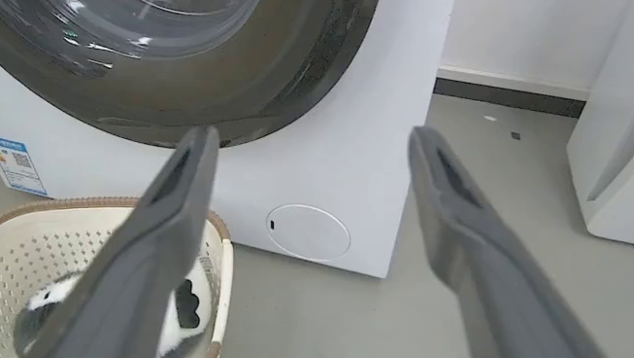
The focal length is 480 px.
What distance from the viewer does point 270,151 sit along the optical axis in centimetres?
55.4

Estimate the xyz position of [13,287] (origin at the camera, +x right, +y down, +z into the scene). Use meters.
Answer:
(-0.373, 0.132, 0.590)

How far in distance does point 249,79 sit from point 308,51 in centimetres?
7.4

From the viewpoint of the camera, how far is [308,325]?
0.657 m

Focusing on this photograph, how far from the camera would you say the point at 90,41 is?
50.0 cm

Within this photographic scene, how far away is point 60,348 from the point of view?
64 mm

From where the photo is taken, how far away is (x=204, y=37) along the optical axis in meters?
0.482

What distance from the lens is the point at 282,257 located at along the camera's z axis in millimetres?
726

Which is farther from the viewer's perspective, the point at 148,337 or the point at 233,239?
the point at 233,239

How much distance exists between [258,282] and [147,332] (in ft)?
2.089

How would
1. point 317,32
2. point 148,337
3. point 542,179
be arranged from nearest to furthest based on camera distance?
point 148,337, point 317,32, point 542,179

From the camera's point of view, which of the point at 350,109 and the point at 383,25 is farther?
the point at 350,109

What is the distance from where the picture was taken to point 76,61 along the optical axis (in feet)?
1.639

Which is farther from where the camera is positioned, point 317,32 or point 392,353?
point 392,353

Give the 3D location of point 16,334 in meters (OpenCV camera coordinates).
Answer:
(-0.333, 0.171, 0.539)

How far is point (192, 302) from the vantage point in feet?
1.782

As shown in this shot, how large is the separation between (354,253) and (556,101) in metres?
0.609

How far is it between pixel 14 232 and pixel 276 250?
0.330m

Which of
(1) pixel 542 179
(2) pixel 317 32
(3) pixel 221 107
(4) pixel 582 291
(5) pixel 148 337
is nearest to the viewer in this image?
(5) pixel 148 337

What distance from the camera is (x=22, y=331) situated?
534 millimetres

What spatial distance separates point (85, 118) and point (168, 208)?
0.512m

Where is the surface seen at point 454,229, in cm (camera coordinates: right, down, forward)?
(2.4, 0.8, 8.5)

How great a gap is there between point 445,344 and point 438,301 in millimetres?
61
